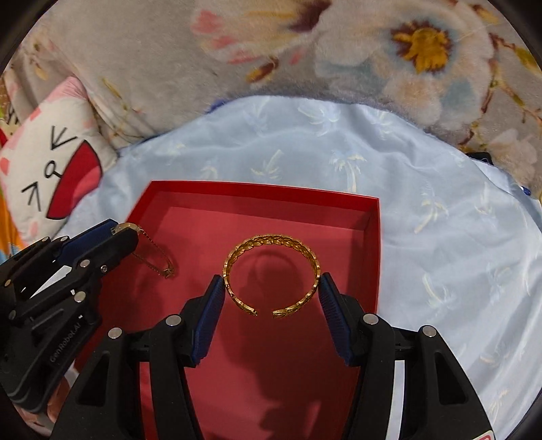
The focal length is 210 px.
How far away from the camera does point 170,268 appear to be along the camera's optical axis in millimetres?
202

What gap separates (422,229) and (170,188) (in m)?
0.266

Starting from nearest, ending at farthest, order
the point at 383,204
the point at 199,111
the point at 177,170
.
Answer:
the point at 383,204 → the point at 177,170 → the point at 199,111

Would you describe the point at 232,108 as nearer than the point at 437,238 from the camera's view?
No

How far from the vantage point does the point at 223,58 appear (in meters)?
0.197

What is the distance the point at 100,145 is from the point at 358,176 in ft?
1.697

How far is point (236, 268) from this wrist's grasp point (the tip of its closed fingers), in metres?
0.071

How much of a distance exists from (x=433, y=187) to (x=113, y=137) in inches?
25.20

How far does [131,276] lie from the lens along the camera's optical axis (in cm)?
19.8

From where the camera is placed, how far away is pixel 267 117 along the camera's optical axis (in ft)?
0.789

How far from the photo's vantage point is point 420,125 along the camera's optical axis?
0.197 meters

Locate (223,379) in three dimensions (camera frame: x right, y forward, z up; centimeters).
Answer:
(-4.1, 13.8, -12.7)

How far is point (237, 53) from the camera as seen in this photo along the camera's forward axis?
18.7 centimetres

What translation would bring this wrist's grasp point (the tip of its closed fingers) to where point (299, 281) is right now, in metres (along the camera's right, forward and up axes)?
(0.022, 0.046, -0.010)

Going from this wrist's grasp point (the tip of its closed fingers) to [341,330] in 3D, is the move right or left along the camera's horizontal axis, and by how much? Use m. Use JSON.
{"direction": "right", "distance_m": 0.027}

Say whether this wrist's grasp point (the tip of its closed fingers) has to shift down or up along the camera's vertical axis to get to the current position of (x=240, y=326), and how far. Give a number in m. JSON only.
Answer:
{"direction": "down", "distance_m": 0.047}

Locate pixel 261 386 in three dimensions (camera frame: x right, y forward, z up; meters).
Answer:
(-0.008, 0.132, -0.126)

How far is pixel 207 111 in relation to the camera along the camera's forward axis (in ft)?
0.967

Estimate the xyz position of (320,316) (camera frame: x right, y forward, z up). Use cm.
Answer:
(3.9, 15.7, -7.2)

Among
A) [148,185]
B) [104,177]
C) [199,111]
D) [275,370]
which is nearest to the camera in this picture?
[275,370]

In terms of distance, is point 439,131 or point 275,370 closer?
point 275,370

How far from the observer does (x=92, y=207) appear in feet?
0.920

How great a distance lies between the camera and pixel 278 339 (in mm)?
153

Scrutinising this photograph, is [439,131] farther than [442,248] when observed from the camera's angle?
Yes

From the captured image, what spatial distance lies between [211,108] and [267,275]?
276 millimetres

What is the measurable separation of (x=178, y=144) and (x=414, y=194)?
0.336 meters

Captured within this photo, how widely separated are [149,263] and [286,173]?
18.5 centimetres
